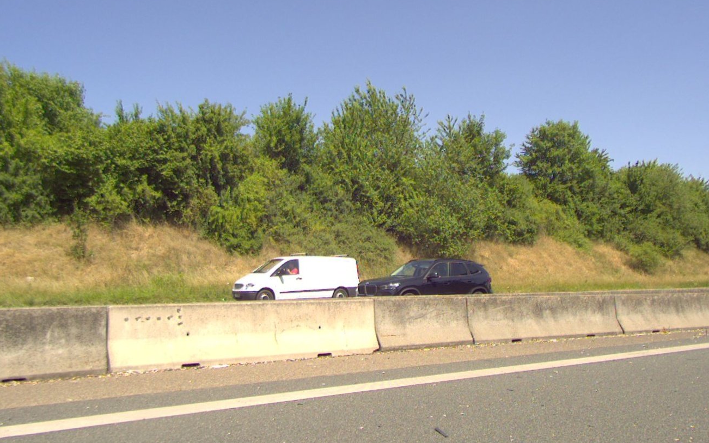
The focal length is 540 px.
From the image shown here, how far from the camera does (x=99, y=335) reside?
6485mm

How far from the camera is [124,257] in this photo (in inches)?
1065

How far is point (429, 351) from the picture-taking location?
8.13m

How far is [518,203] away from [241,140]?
2807 cm

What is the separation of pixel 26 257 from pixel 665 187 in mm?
66239

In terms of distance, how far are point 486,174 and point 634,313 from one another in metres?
36.2

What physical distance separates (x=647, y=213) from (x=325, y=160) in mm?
41433

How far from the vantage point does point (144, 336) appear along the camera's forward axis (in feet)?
22.2

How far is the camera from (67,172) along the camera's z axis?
28.2m

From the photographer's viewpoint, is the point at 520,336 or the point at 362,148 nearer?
the point at 520,336

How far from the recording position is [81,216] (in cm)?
2636

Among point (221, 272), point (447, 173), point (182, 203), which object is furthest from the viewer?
point (447, 173)

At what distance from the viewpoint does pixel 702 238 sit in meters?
66.0

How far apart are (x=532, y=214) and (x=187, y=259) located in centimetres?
3398

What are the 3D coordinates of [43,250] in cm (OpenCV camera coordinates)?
(-1514, 132, 2548)

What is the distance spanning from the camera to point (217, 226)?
32.2 meters

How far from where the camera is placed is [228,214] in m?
32.3

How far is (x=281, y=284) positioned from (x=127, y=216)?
598 inches

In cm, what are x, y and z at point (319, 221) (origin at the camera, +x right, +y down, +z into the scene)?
(-235, 3, 3584)

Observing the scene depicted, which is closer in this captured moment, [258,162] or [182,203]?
[182,203]

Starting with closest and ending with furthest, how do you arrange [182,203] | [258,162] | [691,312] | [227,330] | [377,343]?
[227,330] < [377,343] < [691,312] < [182,203] < [258,162]

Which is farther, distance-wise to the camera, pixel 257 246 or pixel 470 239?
pixel 470 239

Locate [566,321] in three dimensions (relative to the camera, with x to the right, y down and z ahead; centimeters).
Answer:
(419, 193, 1075)
